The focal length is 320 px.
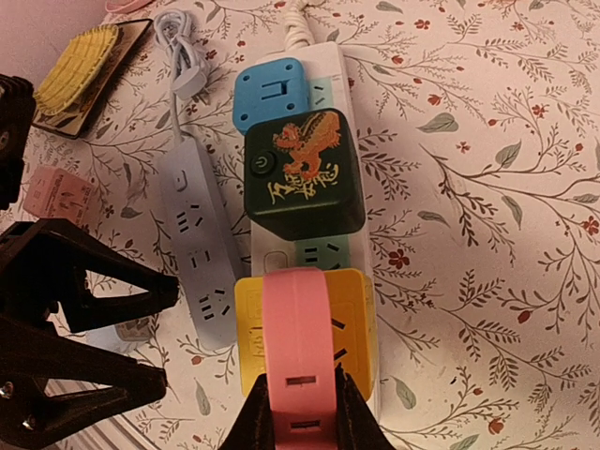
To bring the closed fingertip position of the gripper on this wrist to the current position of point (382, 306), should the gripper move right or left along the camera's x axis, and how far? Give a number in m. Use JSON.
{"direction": "right", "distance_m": 0.053}

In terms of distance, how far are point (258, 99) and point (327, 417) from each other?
21.1cm

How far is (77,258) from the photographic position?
134mm

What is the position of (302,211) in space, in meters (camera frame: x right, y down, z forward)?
(0.000, -0.005, 0.149)

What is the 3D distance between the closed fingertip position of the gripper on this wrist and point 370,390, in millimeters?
36

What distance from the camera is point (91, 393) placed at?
0.096 metres

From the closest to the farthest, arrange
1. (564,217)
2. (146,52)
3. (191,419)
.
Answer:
(564,217) < (191,419) < (146,52)

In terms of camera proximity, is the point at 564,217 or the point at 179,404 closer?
the point at 564,217

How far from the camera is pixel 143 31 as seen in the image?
366 millimetres

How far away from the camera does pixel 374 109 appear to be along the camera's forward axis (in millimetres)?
250

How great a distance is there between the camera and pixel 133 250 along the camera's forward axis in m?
0.278

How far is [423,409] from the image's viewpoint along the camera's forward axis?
180 millimetres

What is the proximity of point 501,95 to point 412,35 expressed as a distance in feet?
0.344

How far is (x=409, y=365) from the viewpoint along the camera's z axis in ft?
0.629

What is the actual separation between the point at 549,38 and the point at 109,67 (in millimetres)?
565

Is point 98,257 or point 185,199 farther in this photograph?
point 185,199

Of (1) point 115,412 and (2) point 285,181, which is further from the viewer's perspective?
(2) point 285,181

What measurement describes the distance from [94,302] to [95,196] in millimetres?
219

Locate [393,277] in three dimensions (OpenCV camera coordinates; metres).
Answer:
(0.063, 0.038, 0.211)

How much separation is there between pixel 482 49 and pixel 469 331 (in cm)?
25.1

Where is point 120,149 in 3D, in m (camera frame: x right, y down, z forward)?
(-0.210, -0.085, 0.324)

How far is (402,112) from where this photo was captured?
0.243m

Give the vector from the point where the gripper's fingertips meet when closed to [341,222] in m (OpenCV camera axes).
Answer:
(0.020, -0.052, 0.074)

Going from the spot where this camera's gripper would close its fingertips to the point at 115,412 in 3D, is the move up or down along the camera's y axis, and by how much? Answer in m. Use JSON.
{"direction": "down", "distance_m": 0.022}

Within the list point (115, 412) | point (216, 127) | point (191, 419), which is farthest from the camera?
point (216, 127)

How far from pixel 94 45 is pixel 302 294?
1.814 feet

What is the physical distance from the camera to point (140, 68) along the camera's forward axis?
363mm
